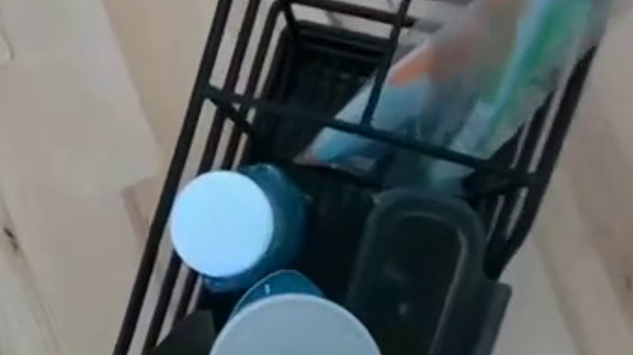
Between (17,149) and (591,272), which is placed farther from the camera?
(17,149)

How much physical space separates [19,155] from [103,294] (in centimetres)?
6.9

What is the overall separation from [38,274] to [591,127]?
0.214 m

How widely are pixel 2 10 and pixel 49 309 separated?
12.9 centimetres

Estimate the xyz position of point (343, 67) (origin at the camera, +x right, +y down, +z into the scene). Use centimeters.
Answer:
(0.8, -3.8, 22.1)

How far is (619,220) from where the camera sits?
22.1cm

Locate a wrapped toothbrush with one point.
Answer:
[499,28]

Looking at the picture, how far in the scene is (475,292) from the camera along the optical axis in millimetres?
126

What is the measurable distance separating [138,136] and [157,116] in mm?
11

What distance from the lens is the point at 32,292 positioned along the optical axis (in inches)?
9.18

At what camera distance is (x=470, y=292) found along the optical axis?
0.126 meters

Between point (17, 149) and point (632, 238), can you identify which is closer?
point (632, 238)

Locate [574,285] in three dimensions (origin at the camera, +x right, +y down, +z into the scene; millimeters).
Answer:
(87, 38, 219)

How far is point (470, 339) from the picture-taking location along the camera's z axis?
0.127 m

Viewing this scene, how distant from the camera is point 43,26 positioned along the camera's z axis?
244 mm

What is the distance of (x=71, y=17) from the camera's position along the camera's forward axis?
0.243 meters

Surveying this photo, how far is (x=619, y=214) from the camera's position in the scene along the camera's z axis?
0.221 meters
